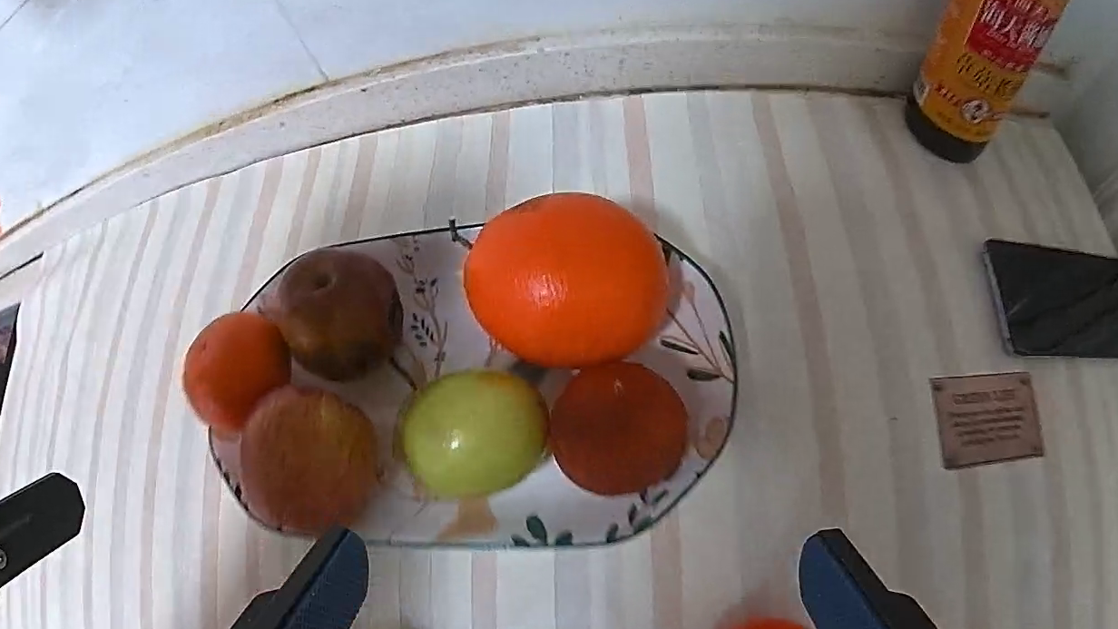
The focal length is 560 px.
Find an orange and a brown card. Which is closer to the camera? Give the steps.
Orange: pixel (563, 275), depth ≈ 20.7 cm
Brown card: pixel (985, 414), depth ≈ 24.0 cm
Comparison: 20.7 < 24.0
Answer: orange
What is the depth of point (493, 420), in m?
0.210
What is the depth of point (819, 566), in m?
0.099
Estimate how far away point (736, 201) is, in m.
0.292
